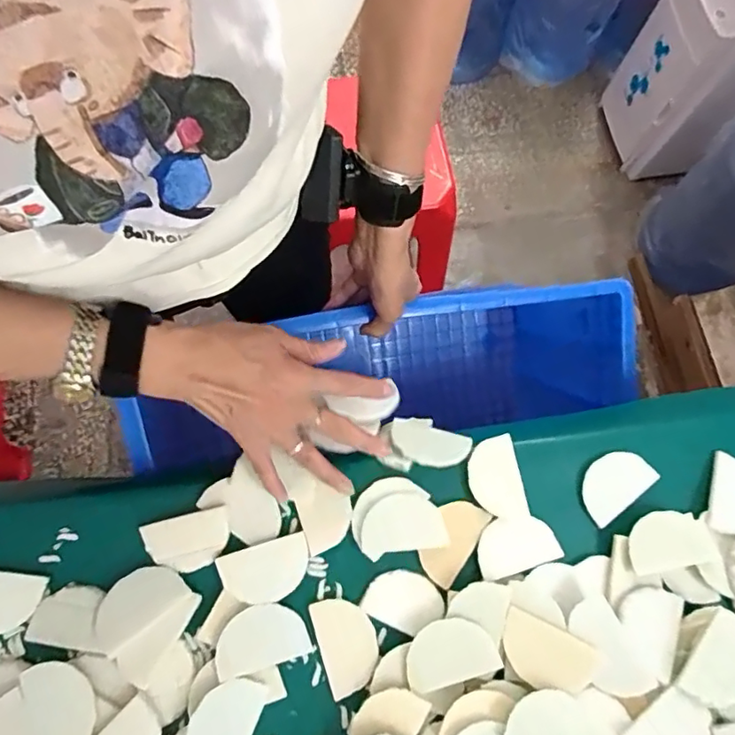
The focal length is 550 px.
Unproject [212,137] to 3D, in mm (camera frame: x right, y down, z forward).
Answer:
(-62, -93, 222)

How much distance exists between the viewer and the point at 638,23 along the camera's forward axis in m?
1.339

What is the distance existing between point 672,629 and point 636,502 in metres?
0.096

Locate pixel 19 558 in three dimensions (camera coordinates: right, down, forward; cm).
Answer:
(-26.9, 14.7, 42.9)

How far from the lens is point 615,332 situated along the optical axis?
2.007 ft

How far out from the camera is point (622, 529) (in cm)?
45.3

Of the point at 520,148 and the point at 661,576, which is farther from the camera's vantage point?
the point at 520,148

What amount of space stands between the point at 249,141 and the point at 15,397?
114.5cm

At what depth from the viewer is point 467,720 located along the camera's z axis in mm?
395

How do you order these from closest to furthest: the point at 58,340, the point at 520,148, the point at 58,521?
the point at 58,340 → the point at 58,521 → the point at 520,148

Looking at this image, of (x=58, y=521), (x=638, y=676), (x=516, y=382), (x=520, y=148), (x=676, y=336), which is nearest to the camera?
(x=638, y=676)

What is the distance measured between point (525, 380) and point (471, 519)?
387 millimetres

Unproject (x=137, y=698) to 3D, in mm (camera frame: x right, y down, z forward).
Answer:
(-163, 235, 396)

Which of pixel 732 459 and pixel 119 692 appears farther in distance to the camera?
pixel 732 459

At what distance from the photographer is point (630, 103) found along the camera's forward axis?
4.314ft

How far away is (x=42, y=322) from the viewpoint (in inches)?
12.99

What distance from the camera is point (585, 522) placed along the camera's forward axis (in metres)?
0.462

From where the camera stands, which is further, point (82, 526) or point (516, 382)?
point (516, 382)

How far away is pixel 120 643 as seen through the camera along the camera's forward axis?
0.405 m

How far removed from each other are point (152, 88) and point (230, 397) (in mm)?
236

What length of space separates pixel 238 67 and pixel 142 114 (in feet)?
0.120

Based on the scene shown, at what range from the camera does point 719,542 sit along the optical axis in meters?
0.449

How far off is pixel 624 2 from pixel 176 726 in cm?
166.1
